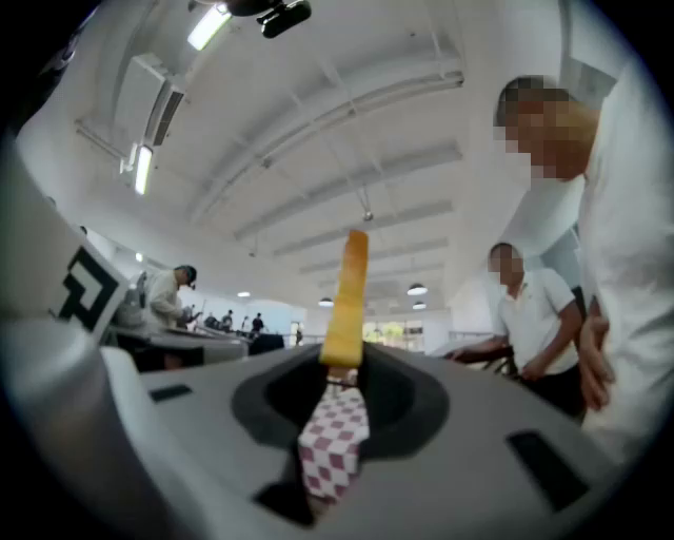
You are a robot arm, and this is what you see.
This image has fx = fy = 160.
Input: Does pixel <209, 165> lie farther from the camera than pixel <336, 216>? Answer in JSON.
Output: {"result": false}
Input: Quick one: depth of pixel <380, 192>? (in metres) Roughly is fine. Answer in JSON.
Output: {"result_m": 3.0}
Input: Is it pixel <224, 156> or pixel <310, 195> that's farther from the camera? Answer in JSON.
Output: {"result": "pixel <310, 195>"}
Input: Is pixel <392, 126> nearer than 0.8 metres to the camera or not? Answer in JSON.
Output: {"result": false}
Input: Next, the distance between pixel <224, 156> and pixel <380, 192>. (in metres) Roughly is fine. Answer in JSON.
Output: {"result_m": 2.9}
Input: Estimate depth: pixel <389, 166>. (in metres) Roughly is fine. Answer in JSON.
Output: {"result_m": 2.4}
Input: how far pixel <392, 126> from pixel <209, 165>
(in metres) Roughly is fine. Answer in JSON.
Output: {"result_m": 3.0}
